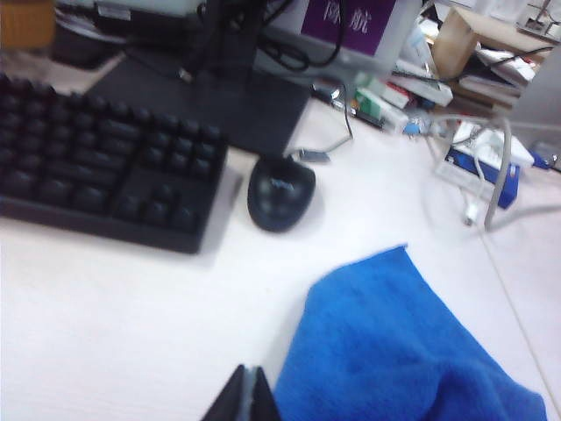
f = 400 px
### What lateral offset separates the keyboard at (x=102, y=172) from the gripper's fingertips?
A: 133 mm left
B: 133 mm right
A

### How far forward, along the gripper's axis, is the keyboard at (x=102, y=172) from the tips of the jaws?
A: 213 mm
B: 119 mm
A

